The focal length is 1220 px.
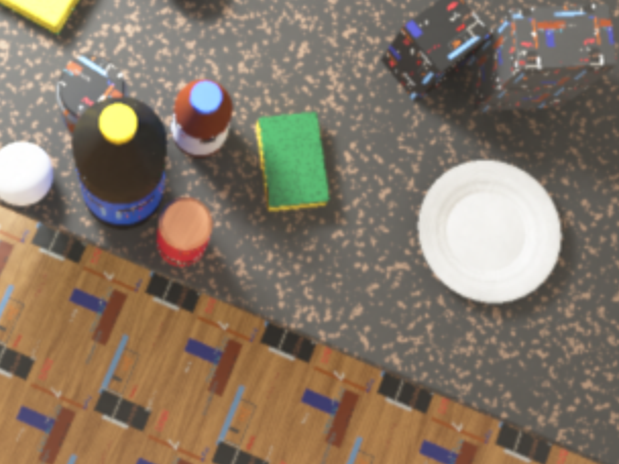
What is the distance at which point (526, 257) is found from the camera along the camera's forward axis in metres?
1.374

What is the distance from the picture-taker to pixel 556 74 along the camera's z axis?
4.159ft

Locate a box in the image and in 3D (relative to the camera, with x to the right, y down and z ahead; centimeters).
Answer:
(542,58), at (23.2, -17.4, 124.2)

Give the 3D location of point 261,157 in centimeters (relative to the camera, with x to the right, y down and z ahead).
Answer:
(-5.2, -8.2, 134.8)

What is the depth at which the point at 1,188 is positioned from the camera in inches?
49.70

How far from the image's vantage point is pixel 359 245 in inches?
53.49

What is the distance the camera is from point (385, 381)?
6.680 ft

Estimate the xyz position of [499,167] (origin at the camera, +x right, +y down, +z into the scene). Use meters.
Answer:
(0.209, -0.072, 1.377)

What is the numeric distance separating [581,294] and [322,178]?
310 millimetres

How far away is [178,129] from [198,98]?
7.7cm

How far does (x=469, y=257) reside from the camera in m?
1.369

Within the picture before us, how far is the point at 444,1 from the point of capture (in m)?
1.285

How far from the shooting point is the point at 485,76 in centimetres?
135.0
